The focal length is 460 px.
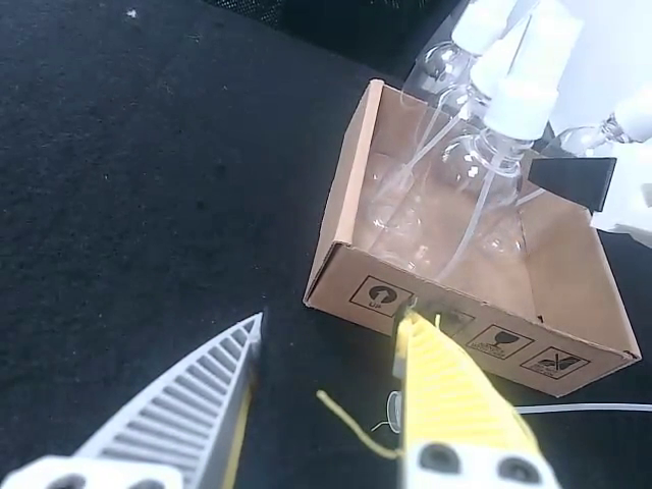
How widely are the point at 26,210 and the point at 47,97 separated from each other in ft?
0.266

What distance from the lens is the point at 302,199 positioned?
0.280m

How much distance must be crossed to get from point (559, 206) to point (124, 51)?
0.301 metres

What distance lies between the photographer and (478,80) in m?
0.212

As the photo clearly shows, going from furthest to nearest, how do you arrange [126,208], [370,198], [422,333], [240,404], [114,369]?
[370,198], [126,208], [114,369], [422,333], [240,404]

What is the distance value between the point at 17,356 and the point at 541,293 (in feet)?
0.905

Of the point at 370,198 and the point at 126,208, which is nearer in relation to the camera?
the point at 126,208

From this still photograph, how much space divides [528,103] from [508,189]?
0.041 m

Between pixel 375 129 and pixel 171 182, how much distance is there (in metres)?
0.142

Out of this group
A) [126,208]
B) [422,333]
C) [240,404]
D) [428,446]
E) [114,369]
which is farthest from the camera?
[126,208]

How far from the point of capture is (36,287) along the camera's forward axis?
197 millimetres

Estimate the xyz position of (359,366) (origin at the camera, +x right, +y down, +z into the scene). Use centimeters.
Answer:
(2.1, 6.2, 22.5)

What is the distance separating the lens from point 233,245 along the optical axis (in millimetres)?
243

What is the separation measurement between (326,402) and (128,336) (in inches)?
3.58

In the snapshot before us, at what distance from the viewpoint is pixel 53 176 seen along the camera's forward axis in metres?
0.231

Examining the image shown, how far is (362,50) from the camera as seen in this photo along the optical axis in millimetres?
574

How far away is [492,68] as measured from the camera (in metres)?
0.204

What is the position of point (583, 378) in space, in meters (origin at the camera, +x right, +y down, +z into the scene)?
(0.135, 0.070, 0.234)

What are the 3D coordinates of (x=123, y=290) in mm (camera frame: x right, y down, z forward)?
(-86, 23, 208)

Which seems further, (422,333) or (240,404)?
(422,333)

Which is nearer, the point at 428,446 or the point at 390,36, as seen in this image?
the point at 428,446

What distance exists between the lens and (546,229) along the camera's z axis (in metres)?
0.303

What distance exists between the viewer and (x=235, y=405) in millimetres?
99
